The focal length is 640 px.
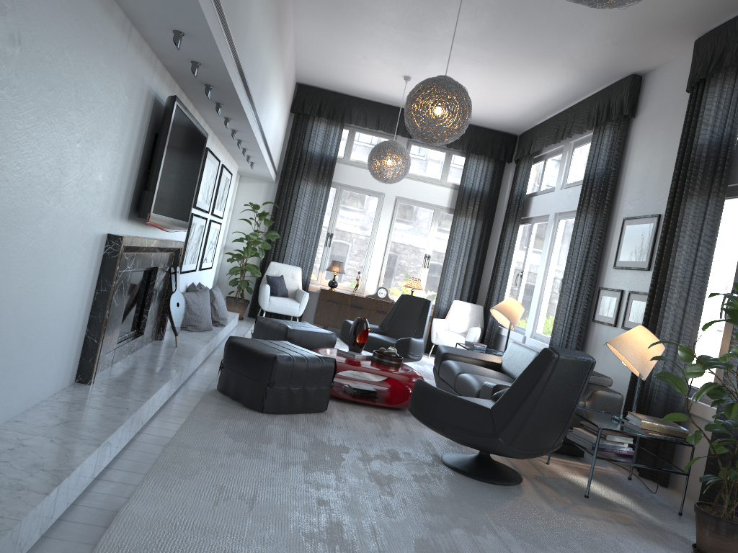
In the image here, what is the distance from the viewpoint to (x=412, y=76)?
24.5ft

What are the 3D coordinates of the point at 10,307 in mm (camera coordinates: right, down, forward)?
(-1285, 204, 2289)

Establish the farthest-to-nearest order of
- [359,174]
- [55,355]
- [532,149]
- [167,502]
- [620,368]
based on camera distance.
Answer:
[359,174]
[532,149]
[620,368]
[55,355]
[167,502]

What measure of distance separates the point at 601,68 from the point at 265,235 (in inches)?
170

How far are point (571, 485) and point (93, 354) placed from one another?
2795 millimetres

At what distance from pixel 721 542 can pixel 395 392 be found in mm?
2818

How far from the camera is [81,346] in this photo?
319 centimetres

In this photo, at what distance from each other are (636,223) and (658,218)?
335 millimetres

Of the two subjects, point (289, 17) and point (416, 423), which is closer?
point (416, 423)

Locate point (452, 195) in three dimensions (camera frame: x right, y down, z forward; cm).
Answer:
(119, -79, 913)

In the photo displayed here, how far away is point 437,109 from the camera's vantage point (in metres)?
4.54

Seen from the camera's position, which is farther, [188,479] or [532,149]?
[532,149]

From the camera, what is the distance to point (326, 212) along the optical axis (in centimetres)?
897

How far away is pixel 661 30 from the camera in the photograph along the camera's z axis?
16.4 ft

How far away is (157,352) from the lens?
436cm

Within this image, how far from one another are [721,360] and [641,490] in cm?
143

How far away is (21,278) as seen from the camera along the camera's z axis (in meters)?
2.33

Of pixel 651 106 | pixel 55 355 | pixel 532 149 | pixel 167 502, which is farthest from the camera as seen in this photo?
pixel 532 149

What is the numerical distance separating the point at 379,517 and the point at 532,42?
4.53m

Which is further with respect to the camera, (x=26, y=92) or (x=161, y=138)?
(x=161, y=138)

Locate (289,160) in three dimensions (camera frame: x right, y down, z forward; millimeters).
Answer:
(-1098, -1242, 8806)

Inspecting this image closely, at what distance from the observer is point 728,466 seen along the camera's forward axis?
309cm

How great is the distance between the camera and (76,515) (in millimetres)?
2154
